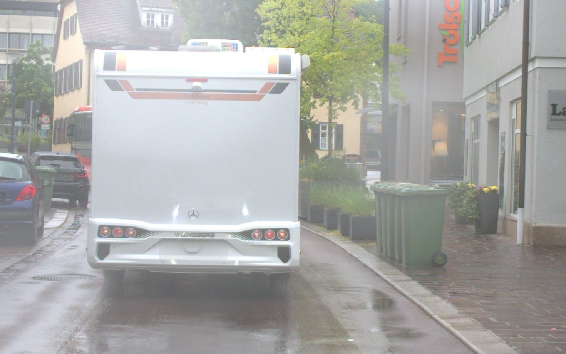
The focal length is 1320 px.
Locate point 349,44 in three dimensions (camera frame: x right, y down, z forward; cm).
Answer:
(157, -312, 3140)

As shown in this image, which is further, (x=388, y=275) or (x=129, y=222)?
(x=388, y=275)

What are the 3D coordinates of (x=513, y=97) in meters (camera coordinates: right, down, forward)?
(4.57, -1.58, 26.36)

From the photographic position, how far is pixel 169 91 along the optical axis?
13585 millimetres

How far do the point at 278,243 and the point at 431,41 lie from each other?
84.3ft

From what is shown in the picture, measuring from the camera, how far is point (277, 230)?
1355 cm

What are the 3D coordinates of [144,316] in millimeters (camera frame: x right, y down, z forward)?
(-1405, 1399, 13340)

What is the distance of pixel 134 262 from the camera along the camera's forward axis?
13485mm

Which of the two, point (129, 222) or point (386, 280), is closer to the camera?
point (129, 222)

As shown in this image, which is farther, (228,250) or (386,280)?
(386,280)

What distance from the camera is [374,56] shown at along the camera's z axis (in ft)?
101

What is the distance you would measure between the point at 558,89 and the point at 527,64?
2492 millimetres

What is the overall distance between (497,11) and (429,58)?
8.76 metres

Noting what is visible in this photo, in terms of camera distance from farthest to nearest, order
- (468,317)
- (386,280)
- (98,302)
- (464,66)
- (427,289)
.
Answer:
(464,66), (386,280), (427,289), (98,302), (468,317)

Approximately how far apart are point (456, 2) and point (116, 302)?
26681mm

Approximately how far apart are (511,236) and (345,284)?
9492 mm

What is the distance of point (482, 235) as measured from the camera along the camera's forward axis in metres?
24.5

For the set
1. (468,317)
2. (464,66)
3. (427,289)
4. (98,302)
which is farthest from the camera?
(464,66)

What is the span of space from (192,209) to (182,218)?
0.46ft

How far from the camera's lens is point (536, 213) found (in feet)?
72.8

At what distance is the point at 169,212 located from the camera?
44.7 ft

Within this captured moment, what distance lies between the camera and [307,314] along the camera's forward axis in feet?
44.2

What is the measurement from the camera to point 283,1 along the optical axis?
103ft
